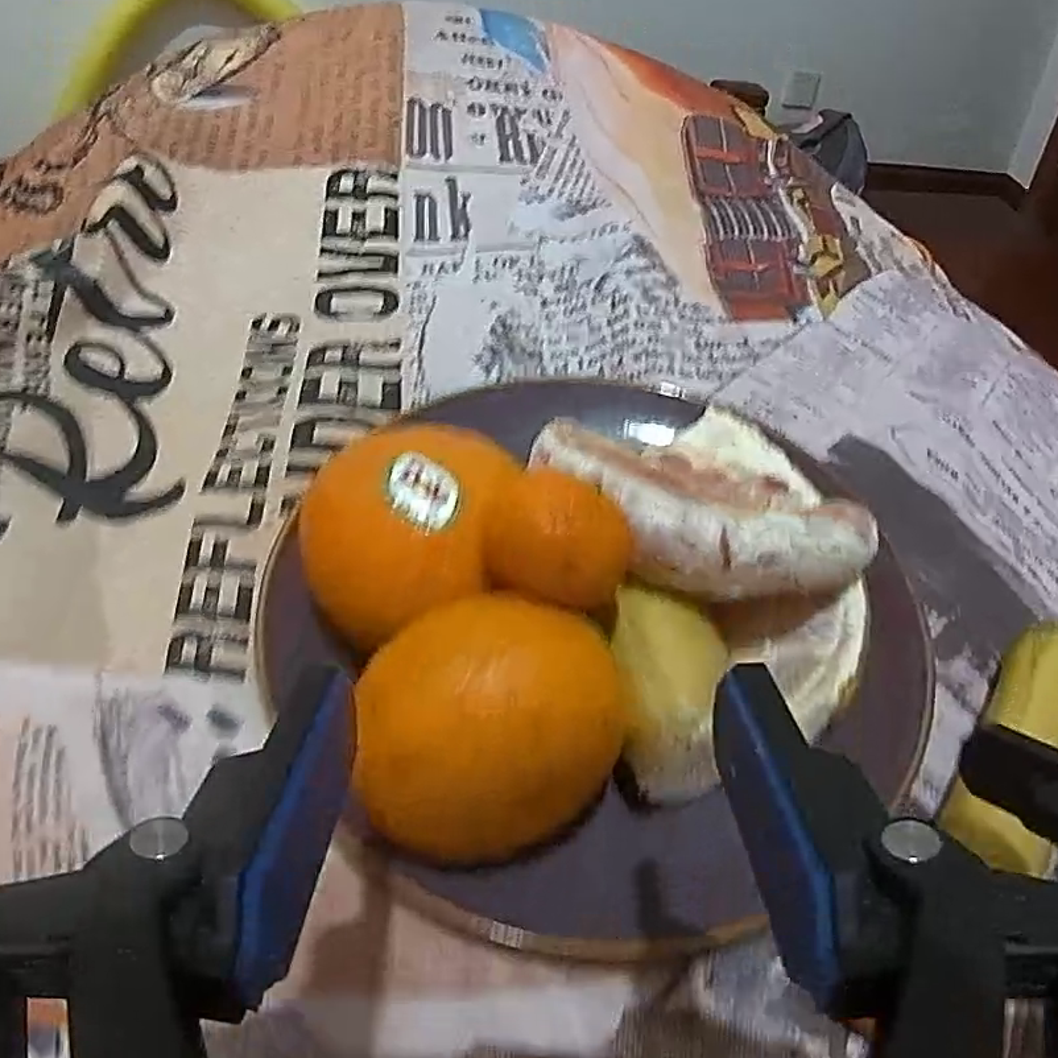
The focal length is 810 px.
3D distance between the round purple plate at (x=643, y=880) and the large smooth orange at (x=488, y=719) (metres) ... 0.066
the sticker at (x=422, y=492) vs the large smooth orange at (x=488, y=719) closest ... large smooth orange
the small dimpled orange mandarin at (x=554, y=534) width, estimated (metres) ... 0.032
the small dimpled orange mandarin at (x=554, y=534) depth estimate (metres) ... 0.169
